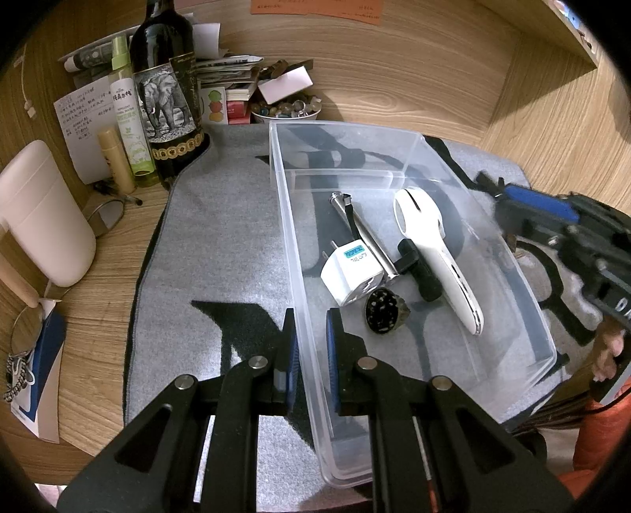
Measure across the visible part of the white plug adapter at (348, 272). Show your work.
Actual size ≈ 4.0 cm
Edge pixels: (327, 287), (374, 256)
Size in pixels = sqrt((374 - 327)^2 + (287 - 256)^2) = 56 px
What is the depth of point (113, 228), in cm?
21.8
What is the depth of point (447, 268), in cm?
17.5
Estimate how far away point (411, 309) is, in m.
0.185
